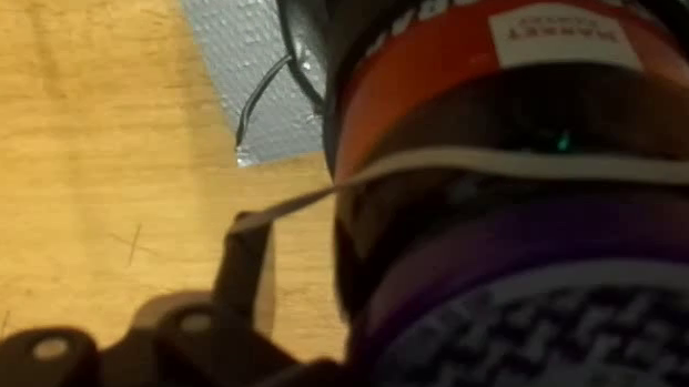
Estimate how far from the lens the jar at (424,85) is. 13 cm from the camera.
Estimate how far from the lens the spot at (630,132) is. 11 cm from the camera.
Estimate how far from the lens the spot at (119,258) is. 28 cm from the camera.
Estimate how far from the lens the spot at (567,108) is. 11 cm from the camera.
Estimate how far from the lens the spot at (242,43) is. 23 cm from the camera.
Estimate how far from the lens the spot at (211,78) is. 24 cm from the camera.
